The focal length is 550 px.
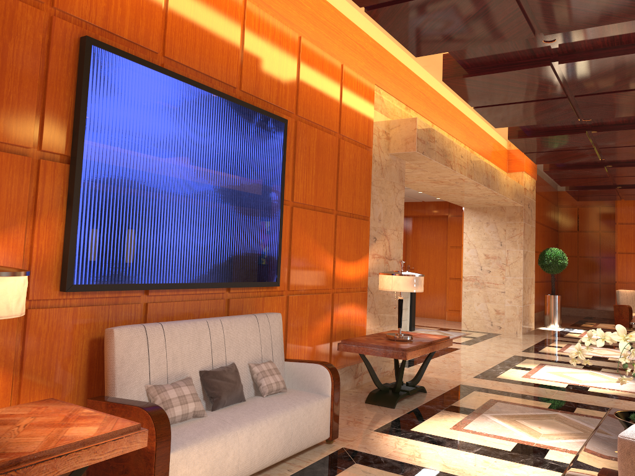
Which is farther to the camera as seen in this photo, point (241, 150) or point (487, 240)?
point (487, 240)

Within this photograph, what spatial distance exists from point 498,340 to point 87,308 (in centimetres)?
895

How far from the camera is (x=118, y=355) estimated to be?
3057 millimetres

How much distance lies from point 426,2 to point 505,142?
8.65m

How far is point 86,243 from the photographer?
312cm

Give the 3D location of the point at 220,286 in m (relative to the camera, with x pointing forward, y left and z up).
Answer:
(4.06, 0.72, -0.52)

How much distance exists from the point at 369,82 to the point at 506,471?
13.8ft

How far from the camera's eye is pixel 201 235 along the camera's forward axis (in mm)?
3901

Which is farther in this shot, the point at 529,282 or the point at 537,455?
the point at 529,282

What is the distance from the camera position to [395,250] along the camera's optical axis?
23.0 ft

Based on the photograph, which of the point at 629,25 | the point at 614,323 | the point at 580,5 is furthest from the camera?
the point at 614,323

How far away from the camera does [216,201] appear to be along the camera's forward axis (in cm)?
404

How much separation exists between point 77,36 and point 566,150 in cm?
773

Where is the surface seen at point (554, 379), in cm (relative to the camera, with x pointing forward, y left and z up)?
(698, -301, -207)

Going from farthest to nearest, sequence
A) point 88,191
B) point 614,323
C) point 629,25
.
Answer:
point 614,323, point 629,25, point 88,191

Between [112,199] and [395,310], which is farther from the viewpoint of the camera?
[395,310]

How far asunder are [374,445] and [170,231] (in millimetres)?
2194

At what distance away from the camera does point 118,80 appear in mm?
3317

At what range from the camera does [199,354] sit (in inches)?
139

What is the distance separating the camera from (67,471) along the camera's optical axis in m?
2.12

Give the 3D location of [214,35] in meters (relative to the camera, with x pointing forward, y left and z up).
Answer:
(4.11, 0.77, 1.36)

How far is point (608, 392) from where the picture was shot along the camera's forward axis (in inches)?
249

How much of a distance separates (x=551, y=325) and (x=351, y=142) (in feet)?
31.9
